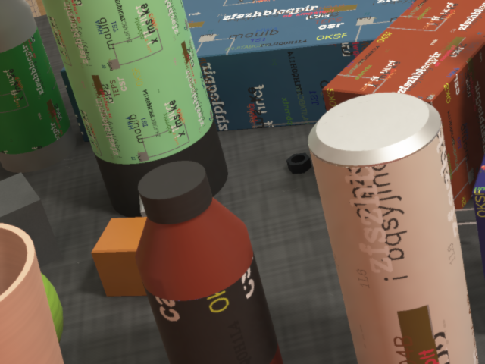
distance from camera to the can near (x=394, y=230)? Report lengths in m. 0.442 m
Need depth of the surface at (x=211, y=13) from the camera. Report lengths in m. 0.784 m
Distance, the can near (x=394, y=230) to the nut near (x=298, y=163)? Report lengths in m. 0.245 m
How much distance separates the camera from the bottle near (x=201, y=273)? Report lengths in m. 0.482 m
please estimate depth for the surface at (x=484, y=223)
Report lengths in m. 0.491 m
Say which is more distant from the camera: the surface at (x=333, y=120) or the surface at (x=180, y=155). the surface at (x=180, y=155)
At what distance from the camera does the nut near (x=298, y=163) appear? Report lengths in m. 0.684 m
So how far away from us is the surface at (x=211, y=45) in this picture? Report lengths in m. 0.737 m
